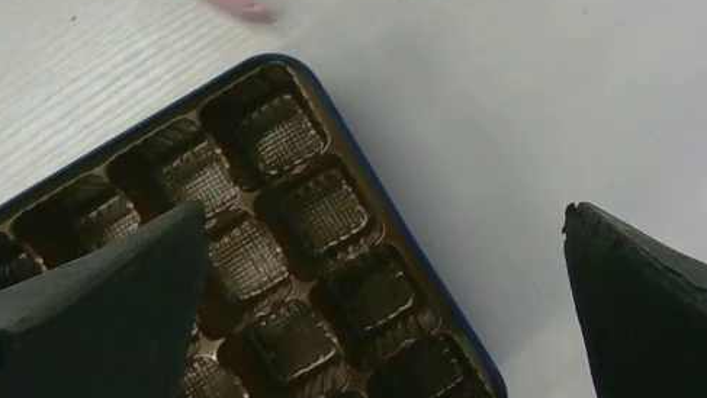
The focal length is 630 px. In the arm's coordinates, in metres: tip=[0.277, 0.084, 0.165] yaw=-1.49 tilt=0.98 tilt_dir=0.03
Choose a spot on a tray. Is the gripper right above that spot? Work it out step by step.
Tray: pixel (344, 388)
Going straight down, the gripper lands at: (365, 209)
Gap right in the image ≈ -0.008 m
Gap up in the image ≈ -0.072 m
Image right, in the arm's axes = (cos(yaw), sin(yaw)) = (cos(-1.49), sin(-1.49)) = (0.081, -0.997)
Image up, in the arm's axes = (-sin(yaw), cos(yaw)) = (0.997, 0.081)
Move = gap right · image right + gap up · image up = -0.008 · (0.081, -0.997) + (-0.072) · (0.997, 0.081) = (-0.072, 0.002) m
New position = tip + move = (0.277, 0.084) + (-0.072, 0.002) = (0.205, 0.086) m
Distance to move = √((-0.072)² + 0.002²) = 0.072 m
Lined up (within 0.02 m)? 0.072 ≥ 0.02, so no
